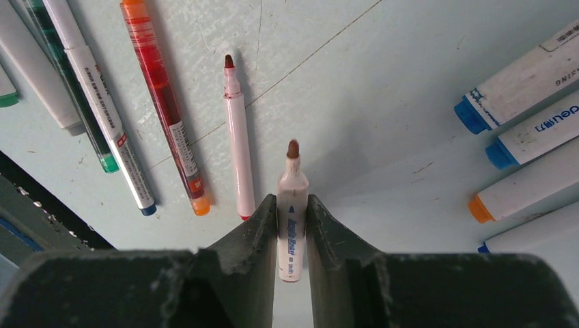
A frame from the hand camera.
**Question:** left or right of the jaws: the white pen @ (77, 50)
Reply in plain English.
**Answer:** Horizontally, the white pen @ (77, 50) is offset from the gripper to the left.

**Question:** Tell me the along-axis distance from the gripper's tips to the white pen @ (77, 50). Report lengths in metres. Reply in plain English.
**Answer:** Looking down the gripper's axis, the fingertips are behind the white pen @ (77, 50) by 0.042 metres.

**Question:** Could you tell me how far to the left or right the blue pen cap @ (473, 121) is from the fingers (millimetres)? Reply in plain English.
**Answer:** To line the gripper up with the blue pen cap @ (473, 121), it needs to move 63 millimetres right.

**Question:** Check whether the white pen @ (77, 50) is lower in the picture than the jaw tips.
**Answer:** No.

